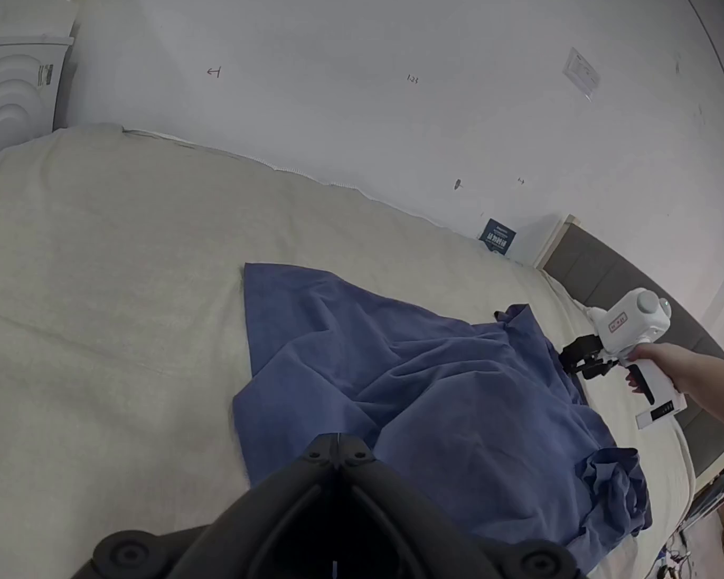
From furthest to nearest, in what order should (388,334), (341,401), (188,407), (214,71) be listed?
1. (214,71)
2. (388,334)
3. (341,401)
4. (188,407)

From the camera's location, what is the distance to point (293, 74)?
0.818 meters

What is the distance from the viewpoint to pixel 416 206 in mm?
1144

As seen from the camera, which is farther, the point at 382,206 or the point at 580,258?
the point at 580,258

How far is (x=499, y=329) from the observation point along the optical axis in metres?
0.446

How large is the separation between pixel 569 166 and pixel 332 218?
123.5cm

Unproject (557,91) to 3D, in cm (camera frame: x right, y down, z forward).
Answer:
(84.5, -85.8, 92.7)

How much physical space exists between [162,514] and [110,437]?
59 millimetres

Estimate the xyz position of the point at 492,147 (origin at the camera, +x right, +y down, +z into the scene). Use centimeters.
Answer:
(52.5, -57.3, 105.2)

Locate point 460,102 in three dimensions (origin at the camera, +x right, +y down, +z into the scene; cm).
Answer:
(37.1, -69.8, 94.4)

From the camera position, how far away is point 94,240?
0.249 meters

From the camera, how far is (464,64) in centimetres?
86.4

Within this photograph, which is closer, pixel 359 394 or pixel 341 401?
pixel 341 401

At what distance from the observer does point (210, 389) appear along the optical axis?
0.189m

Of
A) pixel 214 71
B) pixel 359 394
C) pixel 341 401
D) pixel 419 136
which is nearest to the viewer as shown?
pixel 341 401

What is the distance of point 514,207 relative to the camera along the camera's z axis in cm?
120.7

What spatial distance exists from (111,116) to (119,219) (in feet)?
3.022

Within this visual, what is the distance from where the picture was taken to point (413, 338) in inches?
13.25

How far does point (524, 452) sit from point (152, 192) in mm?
614

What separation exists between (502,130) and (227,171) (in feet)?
3.371

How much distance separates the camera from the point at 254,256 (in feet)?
1.172

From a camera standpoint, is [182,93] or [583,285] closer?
[182,93]

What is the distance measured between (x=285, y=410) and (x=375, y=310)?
18.0 centimetres
